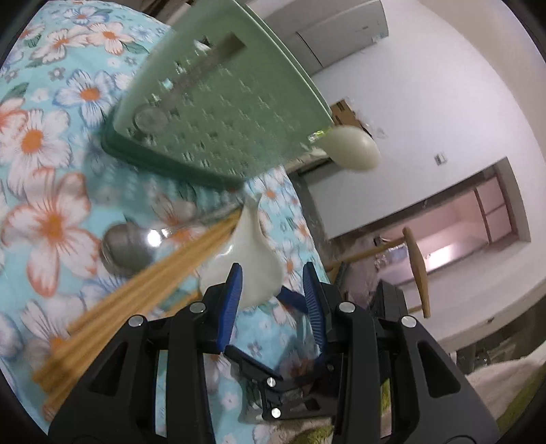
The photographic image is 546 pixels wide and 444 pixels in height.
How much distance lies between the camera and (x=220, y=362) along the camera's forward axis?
141 millimetres

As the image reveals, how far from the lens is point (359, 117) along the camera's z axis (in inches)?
58.27

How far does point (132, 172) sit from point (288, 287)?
8.82 inches

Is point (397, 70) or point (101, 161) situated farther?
point (397, 70)

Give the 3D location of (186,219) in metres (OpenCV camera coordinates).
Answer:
(-0.079, 0.002, 0.175)

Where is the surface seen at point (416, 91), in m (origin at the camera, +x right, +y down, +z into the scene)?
(1.354, -1.208, 1.387)

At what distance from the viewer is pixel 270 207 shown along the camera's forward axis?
11.89 inches

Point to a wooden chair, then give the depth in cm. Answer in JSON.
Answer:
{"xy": [416, 266], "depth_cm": 75.9}

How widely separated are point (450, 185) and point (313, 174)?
1.372 m

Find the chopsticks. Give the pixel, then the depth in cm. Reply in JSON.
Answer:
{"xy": [136, 290], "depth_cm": 11.3}

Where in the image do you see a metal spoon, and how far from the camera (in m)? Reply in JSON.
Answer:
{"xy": [126, 249], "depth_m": 0.117}

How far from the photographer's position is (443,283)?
2.123 meters

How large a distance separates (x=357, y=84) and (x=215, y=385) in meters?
2.307

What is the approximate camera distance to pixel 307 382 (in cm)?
15.9

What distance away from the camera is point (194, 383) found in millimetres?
45

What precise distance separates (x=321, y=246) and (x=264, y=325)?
1.616 m

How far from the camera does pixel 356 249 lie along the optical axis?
7.781 feet

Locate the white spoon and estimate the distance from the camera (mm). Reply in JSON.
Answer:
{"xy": [252, 259], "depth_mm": 226}

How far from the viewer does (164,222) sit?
154mm

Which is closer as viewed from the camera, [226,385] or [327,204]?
[226,385]

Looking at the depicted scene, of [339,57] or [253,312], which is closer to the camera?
[253,312]
